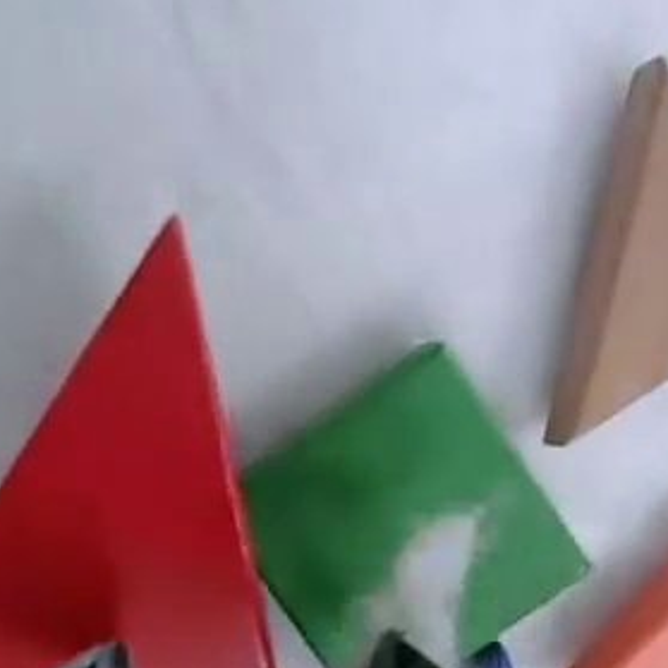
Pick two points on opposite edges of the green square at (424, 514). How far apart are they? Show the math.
Actual size ≈ 3.5 cm
Edge pixels: (281, 610), (516, 453)
Size in pixels = √((516 − 281)² + (610 − 453)²) = 283 px
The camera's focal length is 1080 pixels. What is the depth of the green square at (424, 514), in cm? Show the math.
Distance from the camera = focal length × actual size / size in pixels = 1080 × 3.5 / 283 = 13.4 cm
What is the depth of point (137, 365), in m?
0.12
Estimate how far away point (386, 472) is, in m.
0.13
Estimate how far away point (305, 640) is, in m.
0.14
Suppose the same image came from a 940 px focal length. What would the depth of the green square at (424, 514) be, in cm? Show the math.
Distance from the camera = focal length × actual size / size in pixels = 940 × 3.5 / 283 = 11.6 cm
